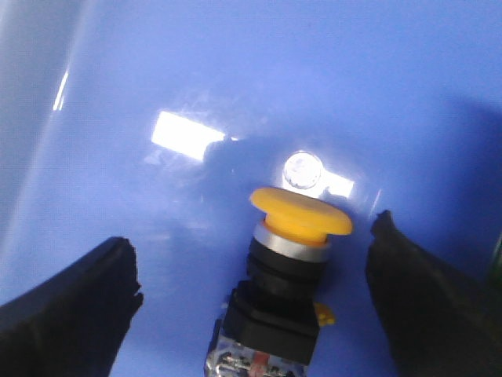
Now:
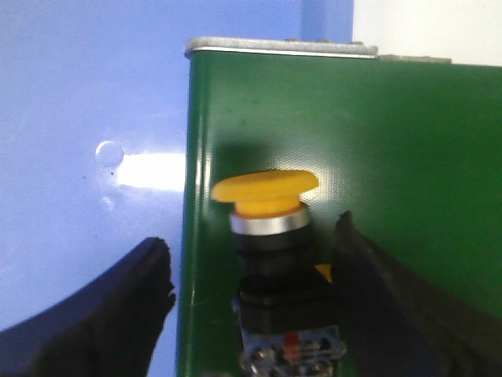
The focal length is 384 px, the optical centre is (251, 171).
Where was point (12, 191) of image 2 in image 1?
[158, 177]
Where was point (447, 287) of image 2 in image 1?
out of view
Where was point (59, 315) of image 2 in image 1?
on the gripper
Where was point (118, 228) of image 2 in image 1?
hidden
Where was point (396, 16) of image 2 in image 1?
out of view
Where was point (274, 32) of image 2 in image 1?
out of view
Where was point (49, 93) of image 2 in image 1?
[244, 62]
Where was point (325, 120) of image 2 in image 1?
out of view
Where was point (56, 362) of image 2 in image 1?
on the gripper
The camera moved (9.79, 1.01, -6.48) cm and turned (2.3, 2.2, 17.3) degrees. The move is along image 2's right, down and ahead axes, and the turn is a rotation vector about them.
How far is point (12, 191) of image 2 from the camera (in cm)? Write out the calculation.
In image 1: (158, 177)
Lens distortion: small
Without the rotation = (158, 177) rotated by (-2.3, -2.2, -17.3) degrees = (151, 222)
Shift in x = 151 - 12 = 139 px
Pixels from centre = 151 - 251 = -100 px
Depth = (focal length * move right - pixels from centre * move ahead) / shift = (384 * 9.79 - (-100) * (-6.48)) / 139 = (3759.36 - 648) / 139 = 3111.36 / 139 = 22.4 cm
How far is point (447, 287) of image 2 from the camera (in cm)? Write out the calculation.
In image 1: out of view, so can't triangulate
Depth ~ 16.6 cm
